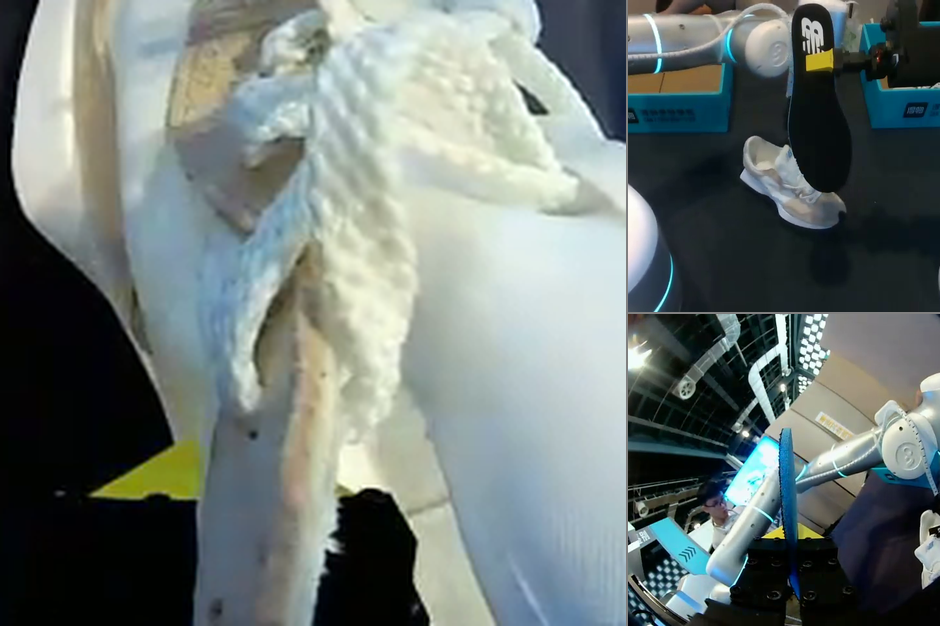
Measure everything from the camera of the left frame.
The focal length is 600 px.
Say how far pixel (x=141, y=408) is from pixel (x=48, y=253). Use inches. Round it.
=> Roughly 2in in a straight line.
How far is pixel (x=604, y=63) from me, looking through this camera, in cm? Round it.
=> Maybe 36cm.
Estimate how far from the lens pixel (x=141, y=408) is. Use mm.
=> It's about 176mm away.
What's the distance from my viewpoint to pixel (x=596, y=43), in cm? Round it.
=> That's 36cm.
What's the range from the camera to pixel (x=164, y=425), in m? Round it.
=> Its depth is about 0.18m.
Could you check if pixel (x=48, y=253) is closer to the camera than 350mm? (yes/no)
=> Yes.
